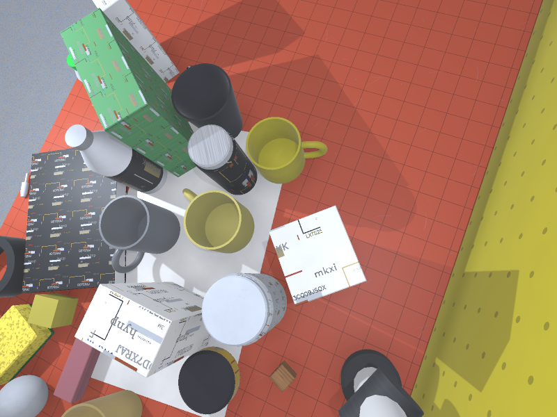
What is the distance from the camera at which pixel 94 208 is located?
57.3cm

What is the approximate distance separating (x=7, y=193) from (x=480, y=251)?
177.7 centimetres

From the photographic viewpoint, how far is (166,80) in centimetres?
63.3

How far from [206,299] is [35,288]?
35.4 cm

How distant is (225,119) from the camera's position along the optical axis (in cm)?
50.8

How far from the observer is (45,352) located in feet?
1.879

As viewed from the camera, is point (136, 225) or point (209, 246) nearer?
point (209, 246)

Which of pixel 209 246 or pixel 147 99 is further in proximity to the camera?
pixel 209 246

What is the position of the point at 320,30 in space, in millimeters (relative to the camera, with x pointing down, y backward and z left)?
(-315, -607, -74)

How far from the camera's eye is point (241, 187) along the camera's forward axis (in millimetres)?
531

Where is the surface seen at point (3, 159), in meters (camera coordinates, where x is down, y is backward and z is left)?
(-0.218, -1.528, 1.224)

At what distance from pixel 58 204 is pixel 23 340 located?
0.221m

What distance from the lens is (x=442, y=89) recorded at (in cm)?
55.1

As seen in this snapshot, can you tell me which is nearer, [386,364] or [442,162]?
[386,364]

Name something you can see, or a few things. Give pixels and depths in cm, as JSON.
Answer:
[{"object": "bottle", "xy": [116, 160], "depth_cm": 47.0}, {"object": "box", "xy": [317, 256], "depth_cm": 31.8}, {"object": "cup", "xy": [207, 98], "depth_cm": 56.5}, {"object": "block", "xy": [76, 372], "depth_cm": 52.7}]

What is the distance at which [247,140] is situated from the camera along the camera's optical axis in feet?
1.650

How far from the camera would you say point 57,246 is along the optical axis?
1.871 ft

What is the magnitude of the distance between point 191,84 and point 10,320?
18.67 inches
